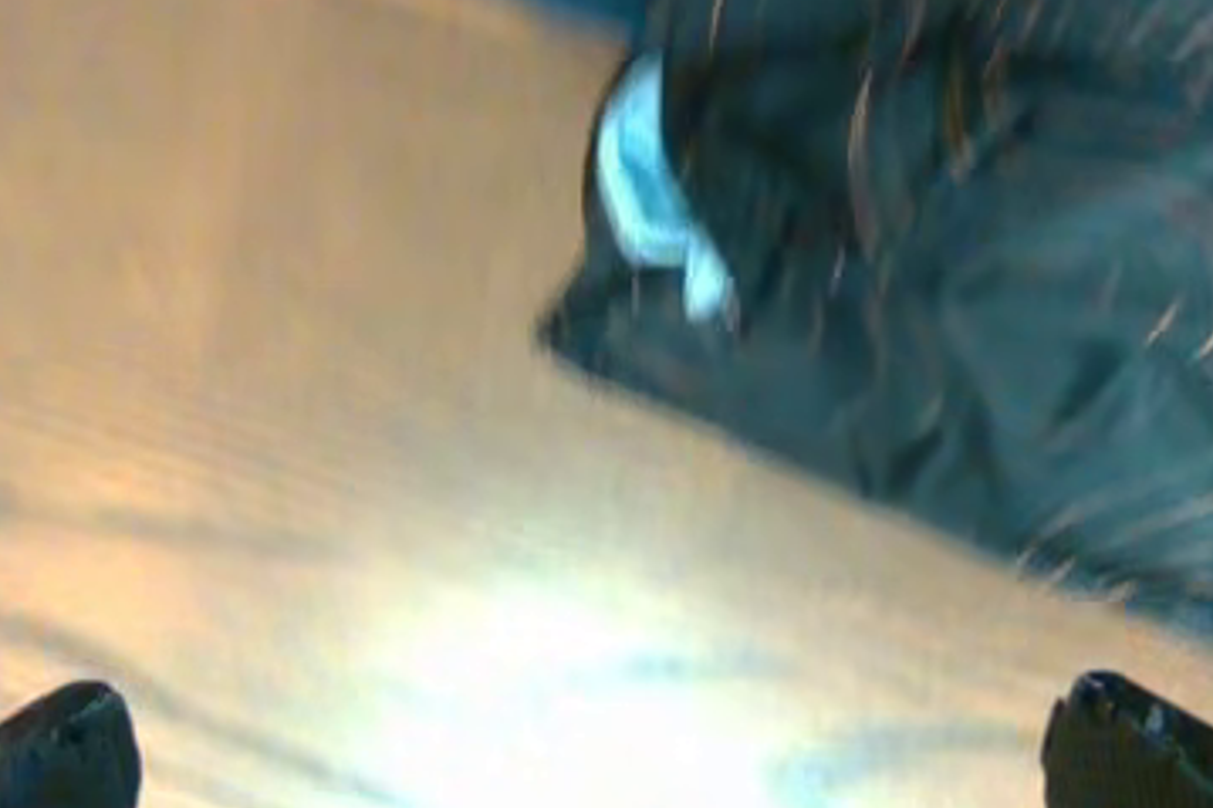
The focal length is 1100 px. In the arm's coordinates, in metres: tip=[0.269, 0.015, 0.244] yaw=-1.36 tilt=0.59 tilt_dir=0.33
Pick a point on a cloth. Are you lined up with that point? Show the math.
Cloth: pixel (1180, 211)
Going straight down, the gripper lands at: (653, 560)
Gap right in the picture ≈ 0.162 m
Gap up in the picture ≈ 0.108 m
Picture right, in the arm's axes = (cos(yaw), sin(yaw)) = (cos(-1.36), sin(-1.36)) = (0.209, -0.978)
Picture up, in the arm's axes = (-sin(yaw), cos(yaw)) = (0.978, 0.209)
Move = gap right × picture right + gap up × picture up = 0.162 × (0.209, -0.978) + 0.108 × (0.978, 0.209) = (0.139, -0.136) m
New position = tip + move = (0.269, 0.015) + (0.139, -0.136) = (0.408, -0.121) m
Length of the move = √(0.139² + (-0.136)²) = 0.194 m
Lined up (within 0.02 m)? 0.194 ≥ 0.02, so no
